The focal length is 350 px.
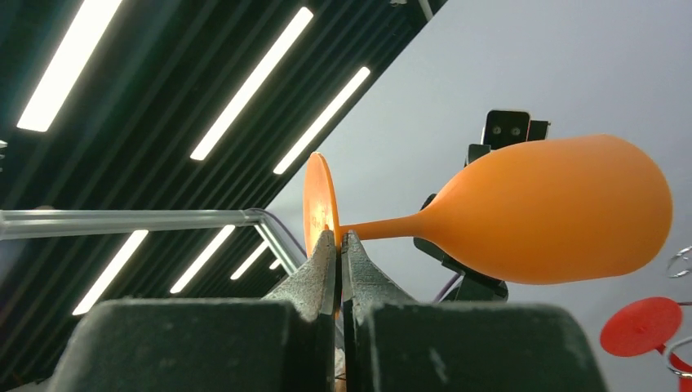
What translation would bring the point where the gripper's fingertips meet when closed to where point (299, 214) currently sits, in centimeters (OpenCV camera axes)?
(-11.9, 2.9, 79.7)

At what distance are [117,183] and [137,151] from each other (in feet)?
0.834

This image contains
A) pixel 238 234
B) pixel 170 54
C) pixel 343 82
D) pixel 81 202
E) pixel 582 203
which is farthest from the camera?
pixel 238 234

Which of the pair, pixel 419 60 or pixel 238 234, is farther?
pixel 238 234

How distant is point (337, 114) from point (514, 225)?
303.1cm

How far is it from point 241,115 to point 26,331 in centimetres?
219.0

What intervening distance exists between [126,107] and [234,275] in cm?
279.0

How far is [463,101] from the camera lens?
76.7 centimetres

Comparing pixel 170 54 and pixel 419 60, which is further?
pixel 170 54

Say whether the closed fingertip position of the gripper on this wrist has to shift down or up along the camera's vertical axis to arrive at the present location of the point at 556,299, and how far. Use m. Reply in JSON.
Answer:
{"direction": "down", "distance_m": 0.182}

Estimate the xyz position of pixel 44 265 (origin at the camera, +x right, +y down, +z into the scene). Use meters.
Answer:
(-1.916, 0.433, 2.235)

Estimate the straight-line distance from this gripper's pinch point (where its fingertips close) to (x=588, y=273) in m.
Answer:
0.112

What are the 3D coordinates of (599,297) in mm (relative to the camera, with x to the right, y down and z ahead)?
(475, 187, 650)

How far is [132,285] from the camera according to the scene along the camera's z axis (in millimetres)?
3060

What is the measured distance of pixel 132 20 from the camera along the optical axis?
1.602 metres

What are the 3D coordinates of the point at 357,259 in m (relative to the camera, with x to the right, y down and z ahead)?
(0.004, 0.019, 0.108)

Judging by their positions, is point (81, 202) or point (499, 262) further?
point (81, 202)

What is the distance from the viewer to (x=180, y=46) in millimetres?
1822

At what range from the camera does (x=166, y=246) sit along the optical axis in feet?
9.762

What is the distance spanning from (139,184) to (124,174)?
0.137 metres

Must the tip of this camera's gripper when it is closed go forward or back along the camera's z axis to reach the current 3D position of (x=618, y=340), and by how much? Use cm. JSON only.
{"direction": "forward", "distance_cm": 18.2}

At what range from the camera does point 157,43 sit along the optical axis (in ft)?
5.711

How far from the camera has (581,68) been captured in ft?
2.213

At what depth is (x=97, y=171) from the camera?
201.9 centimetres

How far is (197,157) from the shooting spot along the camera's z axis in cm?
236.4

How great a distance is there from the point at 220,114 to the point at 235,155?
0.452 metres

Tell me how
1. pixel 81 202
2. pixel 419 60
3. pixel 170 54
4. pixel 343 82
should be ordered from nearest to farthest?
pixel 419 60, pixel 170 54, pixel 81 202, pixel 343 82
